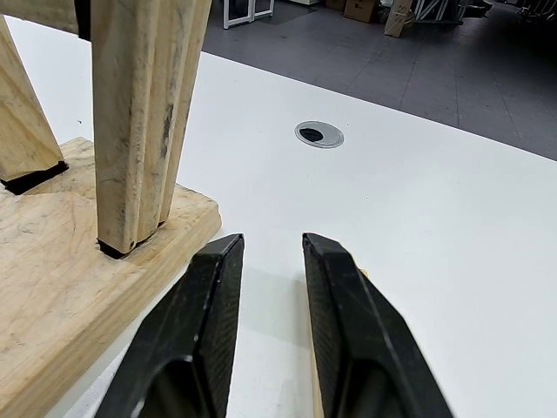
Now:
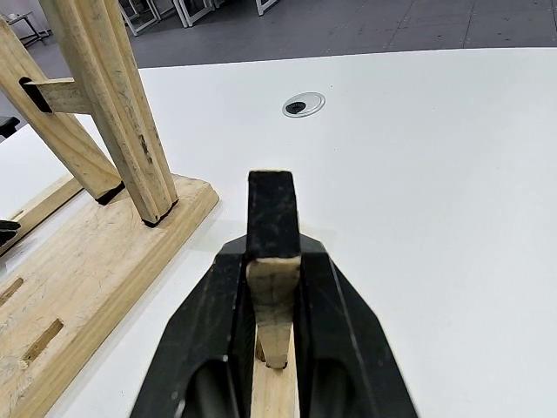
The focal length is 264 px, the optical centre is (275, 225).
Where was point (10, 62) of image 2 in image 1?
out of view
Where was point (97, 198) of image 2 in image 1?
[7, 181]
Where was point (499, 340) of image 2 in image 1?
out of view
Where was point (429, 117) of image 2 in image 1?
[457, 189]
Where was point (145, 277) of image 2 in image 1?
[88, 352]
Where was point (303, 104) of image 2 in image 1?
[320, 134]
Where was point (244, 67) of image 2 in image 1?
[242, 69]
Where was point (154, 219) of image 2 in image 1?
[127, 248]
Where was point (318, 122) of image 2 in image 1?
[340, 158]
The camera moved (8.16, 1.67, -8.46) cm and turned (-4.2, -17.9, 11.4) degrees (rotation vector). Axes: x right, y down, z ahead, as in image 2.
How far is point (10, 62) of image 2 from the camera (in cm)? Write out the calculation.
Same point in image 1: out of view, so can't triangulate
Depth ≈ 20.6 cm
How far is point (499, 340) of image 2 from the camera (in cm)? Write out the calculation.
Same point in image 1: out of view, so can't triangulate
Depth ≈ 15.5 cm
